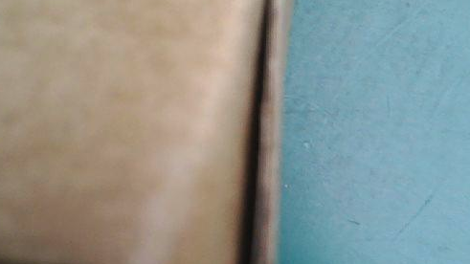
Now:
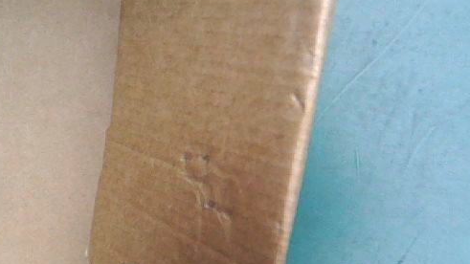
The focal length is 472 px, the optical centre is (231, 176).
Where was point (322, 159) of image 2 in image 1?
[357, 102]
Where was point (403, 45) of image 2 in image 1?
[433, 8]
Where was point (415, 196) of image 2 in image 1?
[443, 139]
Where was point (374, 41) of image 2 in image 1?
[408, 4]
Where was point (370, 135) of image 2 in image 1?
[402, 83]
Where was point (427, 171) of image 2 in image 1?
[453, 117]
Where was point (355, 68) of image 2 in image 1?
[390, 25]
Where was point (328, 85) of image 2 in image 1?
[366, 38]
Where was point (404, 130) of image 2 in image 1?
[433, 80]
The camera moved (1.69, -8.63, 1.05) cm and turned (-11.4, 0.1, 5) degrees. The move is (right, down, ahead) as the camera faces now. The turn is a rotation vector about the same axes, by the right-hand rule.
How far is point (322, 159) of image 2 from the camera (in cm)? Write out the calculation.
Same point in image 1: (357, 102)
Lens distortion: small
Without the rotation = (357, 102) rotated by (11.4, -0.1, -5) degrees = (352, -10)
Disparity in y = -10 - 159 = -169 px
Pixels from centre = -10 - 176 = -186 px
Depth = (focal length * move down - pixels from centre * move ahead) / disparity = (472 * (-8.63) - (-186) * 1.05) / (-169) = (-4073.36 - (-195.3)) / (-169) = -3878.06 / (-169) = 22.9 cm
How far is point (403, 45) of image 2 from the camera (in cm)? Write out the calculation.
Same point in image 1: (433, 8)
Lens distortion: small
Without the rotation = (433, 8) rotated by (11.4, -0.1, -5) degrees = (431, -127)
Disparity in y = -127 - 45 = -172 px
Pixels from centre = -127 - 176 = -303 px
Depth = (focal length * move down - pixels from centre * move ahead) / disparity = (472 * (-8.63) - (-303) * 1.05) / (-172) = (-4073.36 - (-318.15)) / (-172) = -3755.21 / (-172) = 21.8 cm
